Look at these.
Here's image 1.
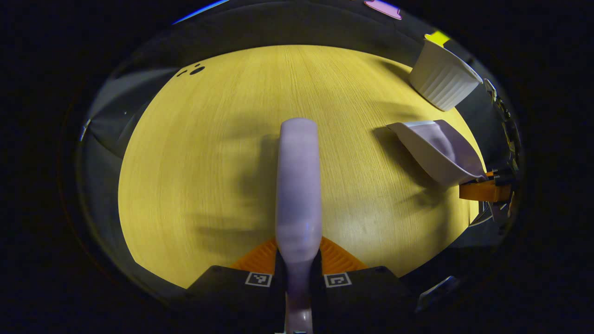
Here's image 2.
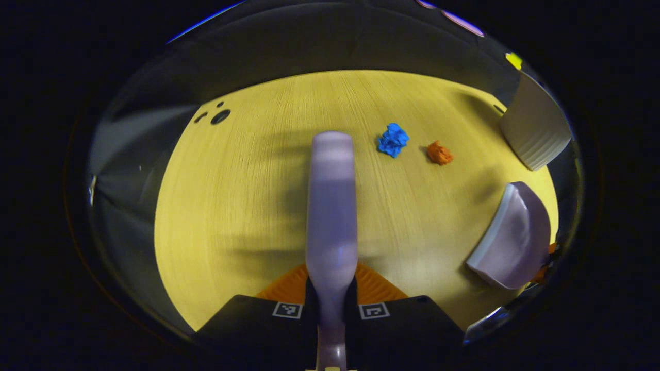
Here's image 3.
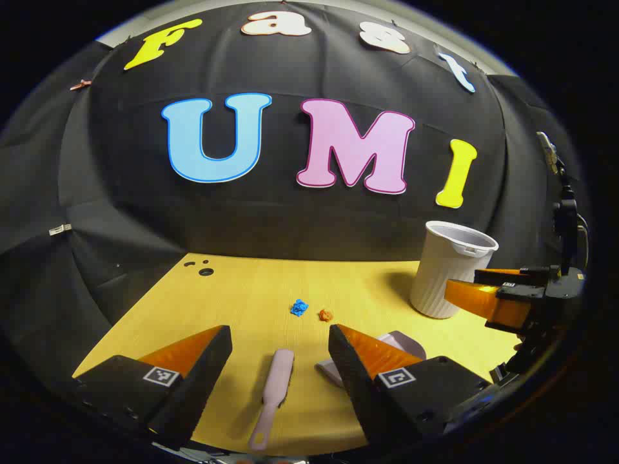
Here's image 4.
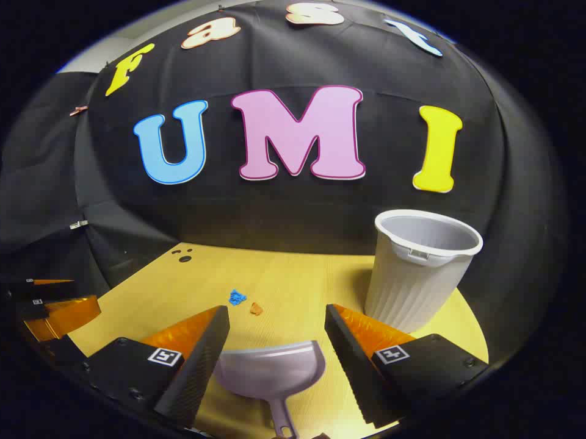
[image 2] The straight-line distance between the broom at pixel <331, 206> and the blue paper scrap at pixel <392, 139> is 144mm.
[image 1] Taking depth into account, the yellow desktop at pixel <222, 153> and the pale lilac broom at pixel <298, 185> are 135mm apart.
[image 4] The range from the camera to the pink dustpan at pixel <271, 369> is 251mm.
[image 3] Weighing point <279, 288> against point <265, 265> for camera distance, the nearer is point <279, 288>.
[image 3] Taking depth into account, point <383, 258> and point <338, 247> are 197mm apart.
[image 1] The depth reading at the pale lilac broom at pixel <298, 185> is 113mm.
